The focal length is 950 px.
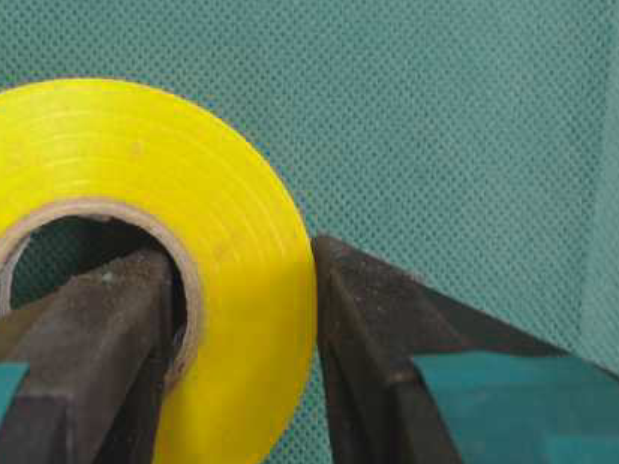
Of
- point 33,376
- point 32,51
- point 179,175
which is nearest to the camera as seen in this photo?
point 33,376

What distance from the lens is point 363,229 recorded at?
0.576 ft

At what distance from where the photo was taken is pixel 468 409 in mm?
91

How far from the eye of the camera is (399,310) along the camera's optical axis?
11.5 centimetres

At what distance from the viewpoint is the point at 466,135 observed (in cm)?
17.6

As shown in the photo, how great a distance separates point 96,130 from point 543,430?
0.263ft

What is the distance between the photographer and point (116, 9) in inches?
6.52

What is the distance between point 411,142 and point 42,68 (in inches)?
2.63

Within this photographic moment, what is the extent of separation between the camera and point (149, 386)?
0.422 ft

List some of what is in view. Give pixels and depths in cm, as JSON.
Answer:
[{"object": "yellow tape", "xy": [68, 148], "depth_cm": 13.7}]

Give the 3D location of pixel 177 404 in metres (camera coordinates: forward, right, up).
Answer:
(0.144, -0.020, -0.026)

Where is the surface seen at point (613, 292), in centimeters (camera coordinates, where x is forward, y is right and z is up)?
(18.3, 5.6, -1.1)

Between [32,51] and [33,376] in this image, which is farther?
[32,51]

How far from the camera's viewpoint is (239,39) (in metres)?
0.169

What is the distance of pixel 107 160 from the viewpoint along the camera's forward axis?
0.455 ft

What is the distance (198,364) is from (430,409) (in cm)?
6.0

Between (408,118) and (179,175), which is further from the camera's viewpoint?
(408,118)

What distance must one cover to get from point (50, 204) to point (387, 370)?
0.063 meters
